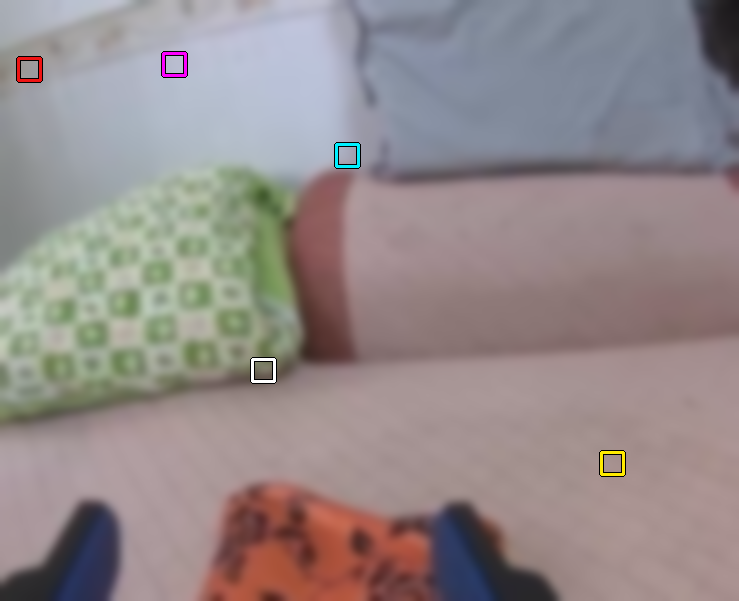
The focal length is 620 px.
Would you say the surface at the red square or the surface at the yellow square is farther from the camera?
The surface at the red square.
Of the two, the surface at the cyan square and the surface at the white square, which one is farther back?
The surface at the cyan square.
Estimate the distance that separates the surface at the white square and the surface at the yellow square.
0.46 meters.
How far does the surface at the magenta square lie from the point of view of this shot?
1.09 meters.
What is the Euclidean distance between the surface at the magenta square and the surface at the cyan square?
0.38 meters.
